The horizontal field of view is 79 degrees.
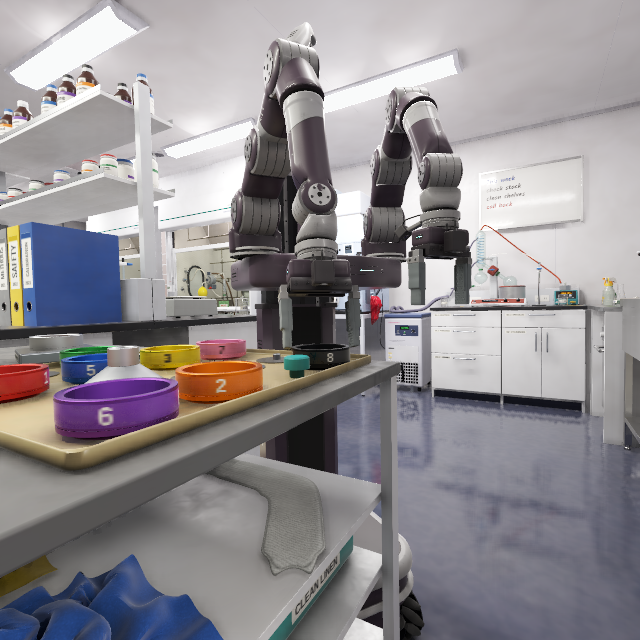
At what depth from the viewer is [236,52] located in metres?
2.593

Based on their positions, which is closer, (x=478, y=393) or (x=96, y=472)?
(x=96, y=472)

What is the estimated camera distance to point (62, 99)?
4.943 feet

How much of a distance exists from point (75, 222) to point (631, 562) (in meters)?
8.828

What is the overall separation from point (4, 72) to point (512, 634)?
13.719 ft

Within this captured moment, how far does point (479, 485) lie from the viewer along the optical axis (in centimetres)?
189.0

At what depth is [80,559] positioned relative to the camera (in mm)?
487

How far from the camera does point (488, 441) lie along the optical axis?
248.0 centimetres

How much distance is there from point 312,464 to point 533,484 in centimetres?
131.6

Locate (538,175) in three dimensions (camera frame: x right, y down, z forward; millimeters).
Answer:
(2108, -1394, 3728)

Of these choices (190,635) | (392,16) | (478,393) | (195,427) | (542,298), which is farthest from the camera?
(542,298)

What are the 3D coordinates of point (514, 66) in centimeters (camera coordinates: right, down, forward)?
(141.4, -184.3, 280.9)

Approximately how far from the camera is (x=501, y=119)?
3626 mm

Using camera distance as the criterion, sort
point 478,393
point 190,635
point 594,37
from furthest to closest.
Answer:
1. point 478,393
2. point 594,37
3. point 190,635

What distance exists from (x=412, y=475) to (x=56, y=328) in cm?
172.2

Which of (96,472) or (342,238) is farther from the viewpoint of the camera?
(342,238)

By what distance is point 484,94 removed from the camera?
10.439ft

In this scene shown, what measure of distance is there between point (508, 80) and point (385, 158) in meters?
2.808

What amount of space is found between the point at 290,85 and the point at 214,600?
2.352ft

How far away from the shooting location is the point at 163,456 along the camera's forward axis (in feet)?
0.850

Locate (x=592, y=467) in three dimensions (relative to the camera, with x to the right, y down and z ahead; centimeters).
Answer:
(145.7, 78.9, 206.7)

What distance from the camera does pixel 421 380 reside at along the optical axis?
3.848 metres

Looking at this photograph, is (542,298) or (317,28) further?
(542,298)
